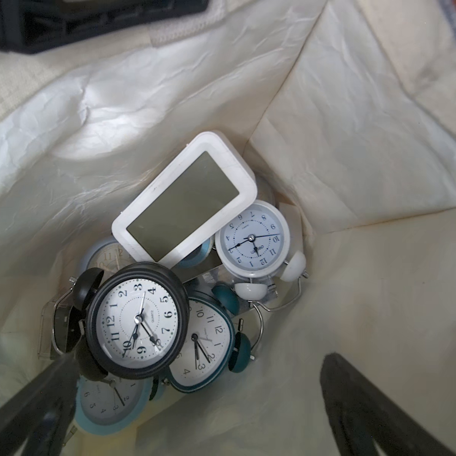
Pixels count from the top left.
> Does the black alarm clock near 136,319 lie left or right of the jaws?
Left.
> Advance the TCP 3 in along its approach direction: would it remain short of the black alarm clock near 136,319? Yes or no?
Yes.
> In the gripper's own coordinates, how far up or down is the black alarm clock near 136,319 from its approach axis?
3.0 in down.
